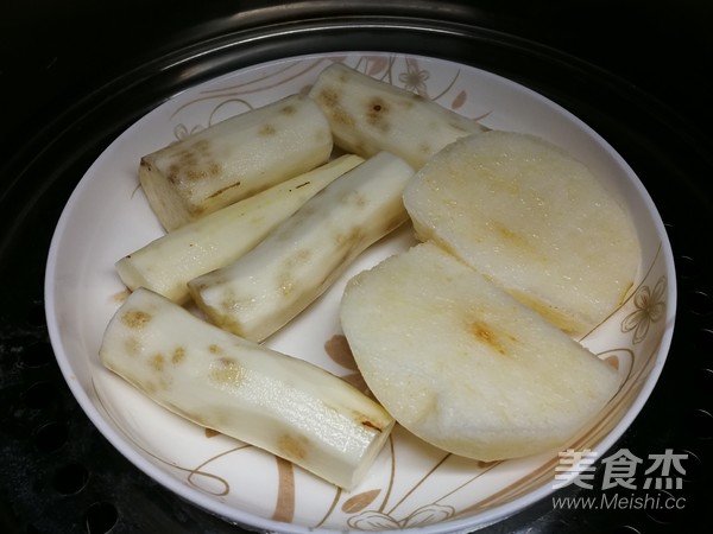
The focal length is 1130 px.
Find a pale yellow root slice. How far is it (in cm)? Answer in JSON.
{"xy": [244, 389], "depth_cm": 37.2}
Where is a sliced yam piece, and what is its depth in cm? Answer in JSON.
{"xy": [468, 360], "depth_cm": 37.6}
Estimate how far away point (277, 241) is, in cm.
41.6
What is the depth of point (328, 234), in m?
0.42
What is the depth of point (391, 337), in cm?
38.1
